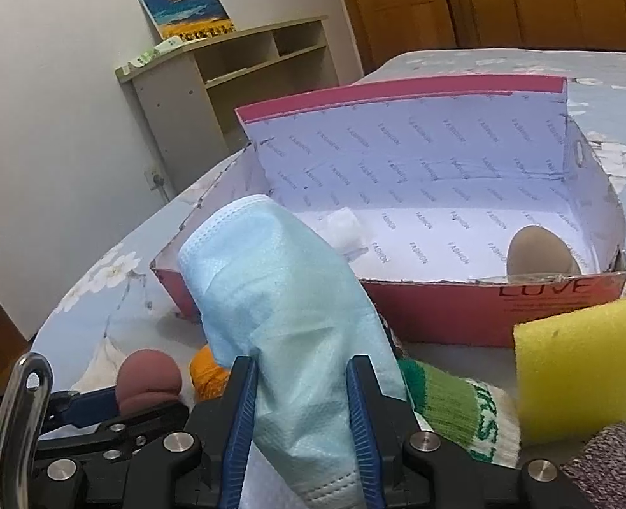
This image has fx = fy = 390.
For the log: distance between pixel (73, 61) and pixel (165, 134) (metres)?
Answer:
0.498 metres.
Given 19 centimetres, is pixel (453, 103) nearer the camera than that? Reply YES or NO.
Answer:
NO.
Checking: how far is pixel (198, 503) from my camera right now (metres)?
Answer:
0.062 metres.
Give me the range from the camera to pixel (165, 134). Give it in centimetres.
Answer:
144.7 centimetres.
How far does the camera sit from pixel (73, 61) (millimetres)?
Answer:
1144 millimetres.
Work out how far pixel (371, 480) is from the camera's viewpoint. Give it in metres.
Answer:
0.074 metres.
